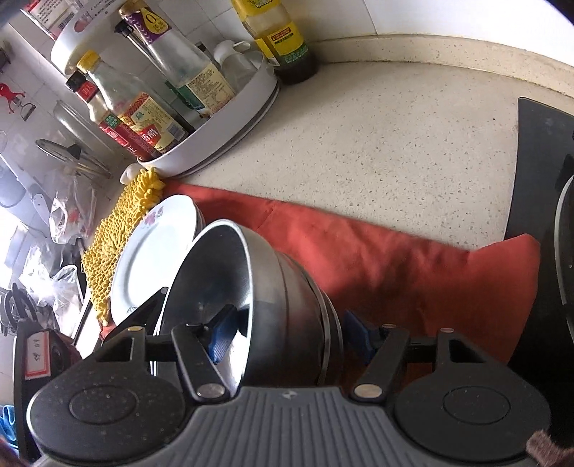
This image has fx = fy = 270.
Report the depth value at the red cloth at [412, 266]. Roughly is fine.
17 cm
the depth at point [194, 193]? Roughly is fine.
35 cm
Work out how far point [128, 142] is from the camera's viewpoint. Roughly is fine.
35 cm
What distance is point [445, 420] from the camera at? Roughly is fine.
4 cm
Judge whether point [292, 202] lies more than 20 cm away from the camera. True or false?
True
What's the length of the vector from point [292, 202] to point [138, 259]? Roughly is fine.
23 cm
